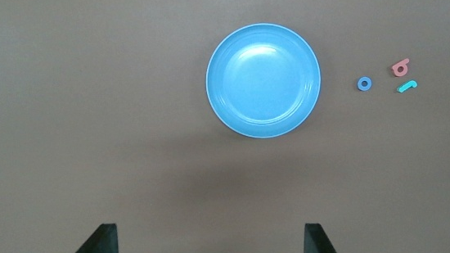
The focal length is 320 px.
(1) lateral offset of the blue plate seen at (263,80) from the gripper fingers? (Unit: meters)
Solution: right: 0.067
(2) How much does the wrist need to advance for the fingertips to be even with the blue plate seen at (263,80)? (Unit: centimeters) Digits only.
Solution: 41.0
